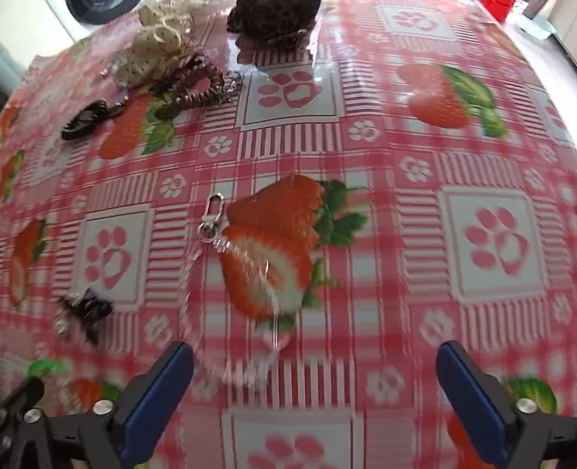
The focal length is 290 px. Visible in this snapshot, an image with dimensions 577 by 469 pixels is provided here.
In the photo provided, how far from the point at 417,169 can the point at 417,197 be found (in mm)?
20

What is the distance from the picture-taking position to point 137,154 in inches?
8.01

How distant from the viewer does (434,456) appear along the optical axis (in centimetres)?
10.8

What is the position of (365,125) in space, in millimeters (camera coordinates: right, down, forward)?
(49, -74, 181)

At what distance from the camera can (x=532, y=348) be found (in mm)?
118

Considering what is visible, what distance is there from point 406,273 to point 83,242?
0.225m

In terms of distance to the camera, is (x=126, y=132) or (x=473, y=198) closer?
(x=473, y=198)

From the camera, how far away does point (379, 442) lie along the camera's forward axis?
0.117m

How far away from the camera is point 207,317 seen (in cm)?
15.3

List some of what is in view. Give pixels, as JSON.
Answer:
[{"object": "clear bead chain", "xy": [188, 308]}]

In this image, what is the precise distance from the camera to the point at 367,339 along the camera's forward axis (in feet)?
0.449

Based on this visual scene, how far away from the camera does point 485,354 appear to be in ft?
0.403

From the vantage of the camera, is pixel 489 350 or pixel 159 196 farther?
pixel 159 196

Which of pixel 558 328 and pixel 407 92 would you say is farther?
pixel 407 92

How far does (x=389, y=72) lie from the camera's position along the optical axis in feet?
0.649

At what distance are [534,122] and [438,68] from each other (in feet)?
0.313

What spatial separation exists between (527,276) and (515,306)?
0.022m

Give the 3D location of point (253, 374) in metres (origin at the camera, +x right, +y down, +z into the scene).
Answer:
(-0.019, 0.072, 0.139)
